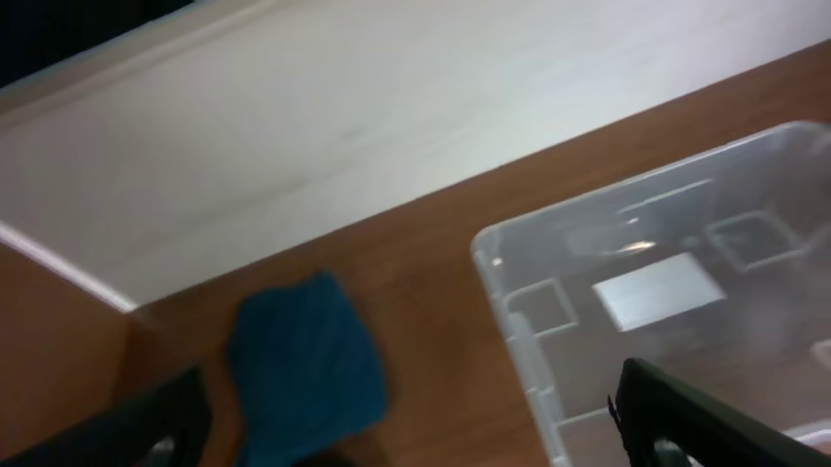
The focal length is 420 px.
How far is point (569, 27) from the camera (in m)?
0.586
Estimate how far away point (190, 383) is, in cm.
8.7
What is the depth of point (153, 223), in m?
0.661
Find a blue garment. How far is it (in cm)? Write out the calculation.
Position in the image: (304, 361)
Endpoints: (238, 389), (374, 347)
Size in the image = √((374 - 238)² + (389 - 347)²) = 142 px
True size ≈ 18.9 cm
Depth = focal length × true size / size in the image = 420 × 18.9 / 142 = 55.9 cm
